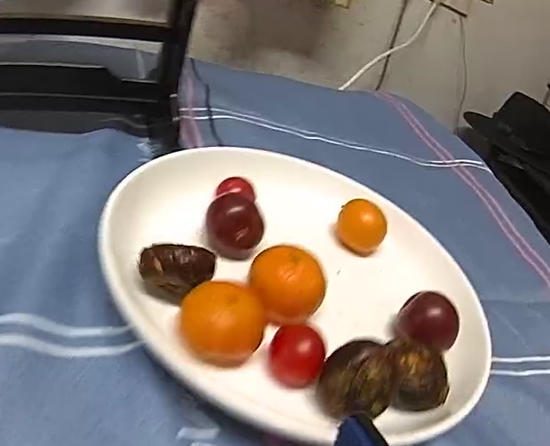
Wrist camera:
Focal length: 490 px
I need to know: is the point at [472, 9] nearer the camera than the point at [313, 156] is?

No

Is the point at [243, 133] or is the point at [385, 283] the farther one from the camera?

The point at [243, 133]

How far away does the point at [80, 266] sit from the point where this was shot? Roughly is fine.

27 centimeters

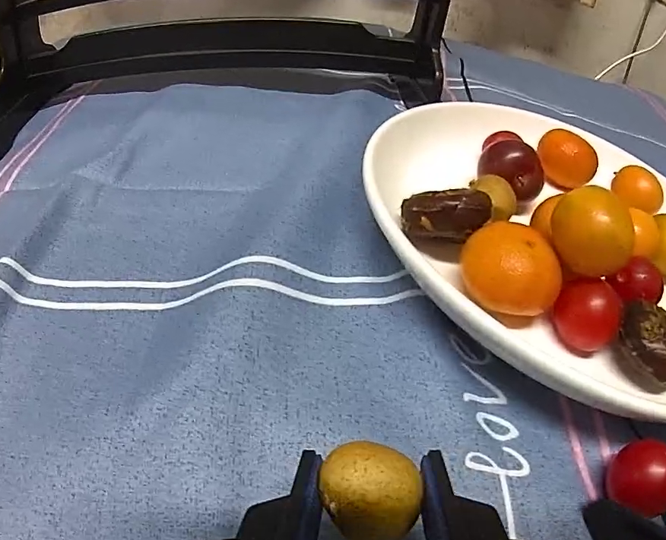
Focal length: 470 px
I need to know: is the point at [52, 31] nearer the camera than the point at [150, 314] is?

No

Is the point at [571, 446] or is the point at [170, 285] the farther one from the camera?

The point at [170, 285]

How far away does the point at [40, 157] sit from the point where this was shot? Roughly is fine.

28 centimeters

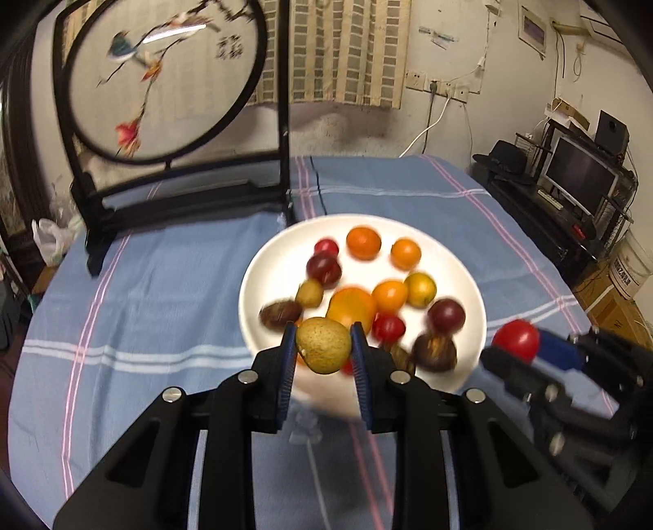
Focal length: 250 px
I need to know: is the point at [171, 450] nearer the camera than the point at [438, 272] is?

Yes

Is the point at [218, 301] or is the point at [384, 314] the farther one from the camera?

The point at [218, 301]

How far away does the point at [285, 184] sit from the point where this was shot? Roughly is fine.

34 centimeters

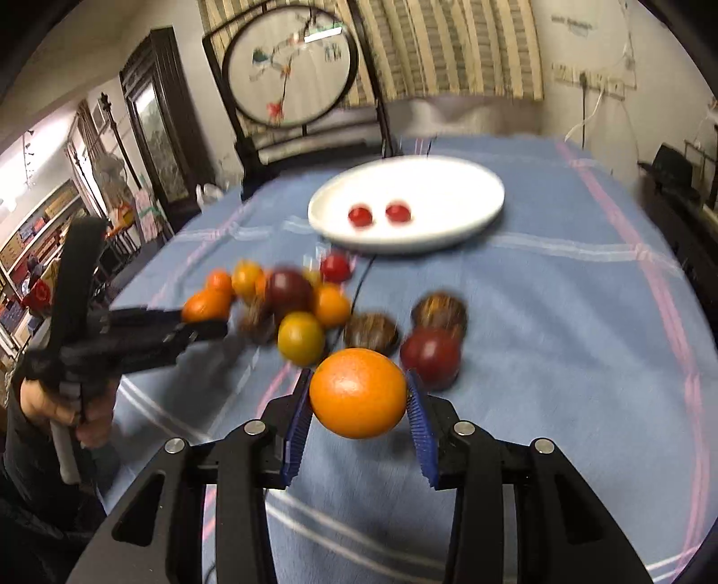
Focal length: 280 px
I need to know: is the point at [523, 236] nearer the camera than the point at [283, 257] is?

Yes

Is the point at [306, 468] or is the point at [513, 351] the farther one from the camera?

The point at [513, 351]

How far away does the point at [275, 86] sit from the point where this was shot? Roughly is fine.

42 centimeters

